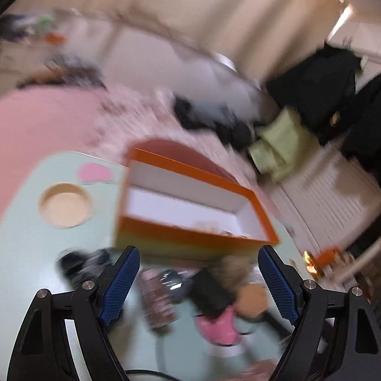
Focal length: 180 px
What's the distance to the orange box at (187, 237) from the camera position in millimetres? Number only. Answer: 187
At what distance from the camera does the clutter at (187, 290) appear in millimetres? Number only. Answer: 175
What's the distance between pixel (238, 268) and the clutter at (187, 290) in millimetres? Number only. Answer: 77
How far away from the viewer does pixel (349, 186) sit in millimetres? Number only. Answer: 635
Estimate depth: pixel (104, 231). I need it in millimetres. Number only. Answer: 191
